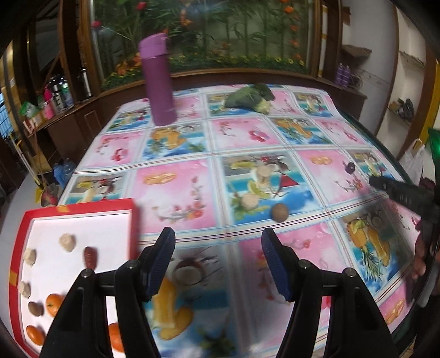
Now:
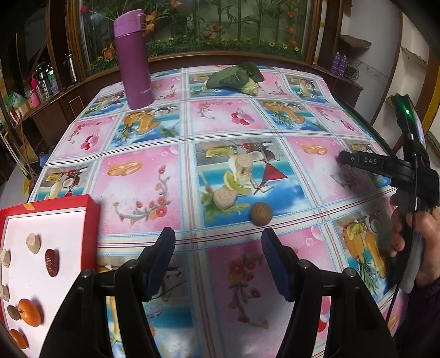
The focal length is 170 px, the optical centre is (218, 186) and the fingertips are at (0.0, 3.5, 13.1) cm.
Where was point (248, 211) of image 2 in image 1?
[269, 211]
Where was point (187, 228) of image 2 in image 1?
[220, 225]
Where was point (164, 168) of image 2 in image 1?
[196, 178]
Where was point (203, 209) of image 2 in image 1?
[233, 211]
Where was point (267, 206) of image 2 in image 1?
[285, 206]
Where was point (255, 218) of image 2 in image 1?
[275, 216]
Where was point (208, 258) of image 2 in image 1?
[239, 248]
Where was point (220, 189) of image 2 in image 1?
[245, 194]
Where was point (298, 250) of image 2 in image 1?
[310, 241]
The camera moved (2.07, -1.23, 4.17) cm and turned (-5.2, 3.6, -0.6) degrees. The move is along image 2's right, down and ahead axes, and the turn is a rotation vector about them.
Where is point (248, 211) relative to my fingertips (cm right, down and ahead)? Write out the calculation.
In image 1: (269, 211)
Lens distortion: small
Without the rotation = (269, 211) rotated by (5.2, -3.6, 0.6) degrees = (257, 196)
Shift in y = 196 - 211 = -15 px
Pixels from centre = 196 - 186 = 10 px
Depth = (focal length * move down - pixels from centre * move ahead) / shift = (170 * (-1.23) - 10 * 4.17) / (-15) = (-209.1 - 41.7) / (-15) = -250.8 / (-15) = 16.7 cm
Right of the camera = (x - centre x) * depth / focal length = (248 - 218) * 16.7 / 170 = 2.9 cm
Down from the camera = (y - centre y) * depth / focal length = (211 - 186) * 16.7 / 170 = 2.5 cm
Offset = (right, down, depth) - fingertips = (2.9, 2.5, 16.7) - (0.0, 3.5, 13.1) = (2.9, -1.0, 3.6) cm
Between the fingers? no
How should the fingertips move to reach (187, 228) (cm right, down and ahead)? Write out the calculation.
In image 1: (220, 225)
Lens distortion: too large to triangulate
Depth by eye ~ 16.1 cm
Right of the camera ~ -3.1 cm
Down from the camera ~ 4.1 cm
Offset = (right, down, depth) - fingertips = (-3.1, 4.1, 16.1) - (0.0, 3.5, 13.1) = (-3.1, 0.6, 3.0) cm
Between the fingers? no
